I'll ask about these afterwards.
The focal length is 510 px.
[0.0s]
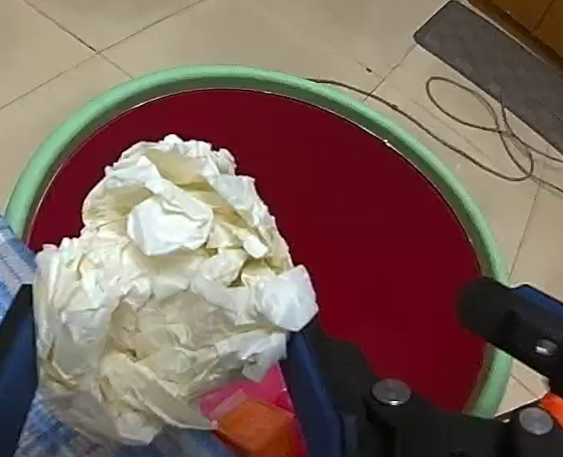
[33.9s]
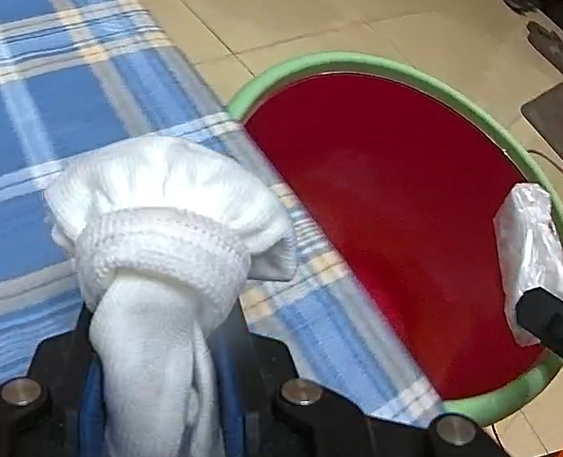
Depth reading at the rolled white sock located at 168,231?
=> ~0.096 m
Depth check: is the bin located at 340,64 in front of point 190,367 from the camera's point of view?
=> no
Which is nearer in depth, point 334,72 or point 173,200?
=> point 173,200
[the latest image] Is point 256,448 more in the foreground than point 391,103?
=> yes
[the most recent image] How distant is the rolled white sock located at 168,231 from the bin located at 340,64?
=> ~0.262 m
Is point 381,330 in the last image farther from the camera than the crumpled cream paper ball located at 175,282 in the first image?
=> yes
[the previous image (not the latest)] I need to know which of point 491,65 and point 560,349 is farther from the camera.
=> point 491,65
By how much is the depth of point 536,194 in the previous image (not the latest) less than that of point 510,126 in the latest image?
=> 0.180 m
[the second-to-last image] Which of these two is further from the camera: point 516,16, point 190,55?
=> point 516,16
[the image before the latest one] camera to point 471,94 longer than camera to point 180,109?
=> yes
